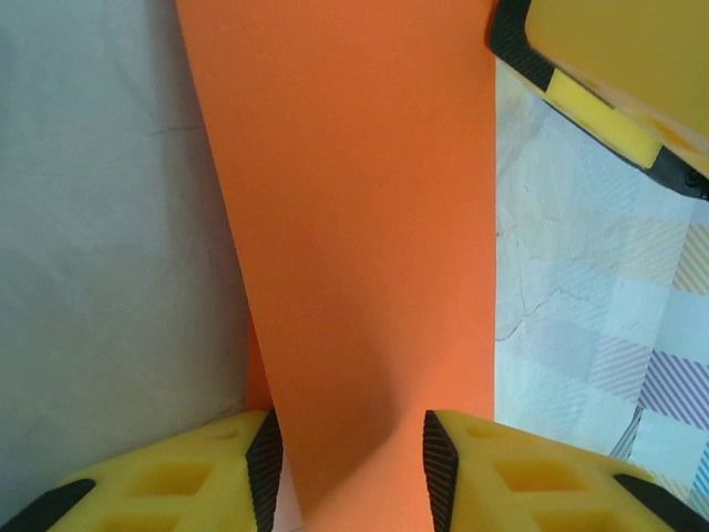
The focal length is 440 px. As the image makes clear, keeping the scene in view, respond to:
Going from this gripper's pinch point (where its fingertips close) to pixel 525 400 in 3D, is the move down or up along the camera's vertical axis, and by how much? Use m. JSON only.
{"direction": "down", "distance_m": 0.032}

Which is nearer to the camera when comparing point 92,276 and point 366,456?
point 92,276

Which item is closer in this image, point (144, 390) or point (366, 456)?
point (144, 390)

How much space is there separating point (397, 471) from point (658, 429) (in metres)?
0.662

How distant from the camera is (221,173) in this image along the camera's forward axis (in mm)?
71

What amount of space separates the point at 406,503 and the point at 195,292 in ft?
0.316

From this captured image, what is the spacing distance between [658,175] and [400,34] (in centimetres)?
8.9

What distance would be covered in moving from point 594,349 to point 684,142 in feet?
0.906

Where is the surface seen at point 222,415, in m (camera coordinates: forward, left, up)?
(0.085, 0.025, -0.029)

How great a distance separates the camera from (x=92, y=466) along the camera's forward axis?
6.7 cm

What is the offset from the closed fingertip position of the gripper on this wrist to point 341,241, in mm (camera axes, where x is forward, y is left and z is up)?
(2, 2, 41)

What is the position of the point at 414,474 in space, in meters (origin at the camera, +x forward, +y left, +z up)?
(0.130, -0.020, -0.062)

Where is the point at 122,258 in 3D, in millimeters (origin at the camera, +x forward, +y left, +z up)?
(65, 34, 1)

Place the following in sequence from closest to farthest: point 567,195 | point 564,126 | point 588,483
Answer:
point 588,483, point 564,126, point 567,195

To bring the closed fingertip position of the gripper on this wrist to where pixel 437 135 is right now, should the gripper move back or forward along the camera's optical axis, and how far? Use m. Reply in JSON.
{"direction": "forward", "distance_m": 0.018}

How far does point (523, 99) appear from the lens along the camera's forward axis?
0.141 meters

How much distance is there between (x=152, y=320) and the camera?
0.070m

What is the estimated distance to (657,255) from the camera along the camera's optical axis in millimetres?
393

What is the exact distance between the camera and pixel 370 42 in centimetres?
8.9

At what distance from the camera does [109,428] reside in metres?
0.069

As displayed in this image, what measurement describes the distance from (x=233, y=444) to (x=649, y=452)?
0.744 m

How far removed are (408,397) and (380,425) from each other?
0.042 ft

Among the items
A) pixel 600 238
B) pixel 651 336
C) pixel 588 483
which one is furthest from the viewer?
pixel 651 336

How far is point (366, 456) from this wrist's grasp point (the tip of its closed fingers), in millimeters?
23

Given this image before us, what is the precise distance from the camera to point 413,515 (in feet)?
0.436

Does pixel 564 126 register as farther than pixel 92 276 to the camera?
Yes

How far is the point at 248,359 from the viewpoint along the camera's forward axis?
0.086 m
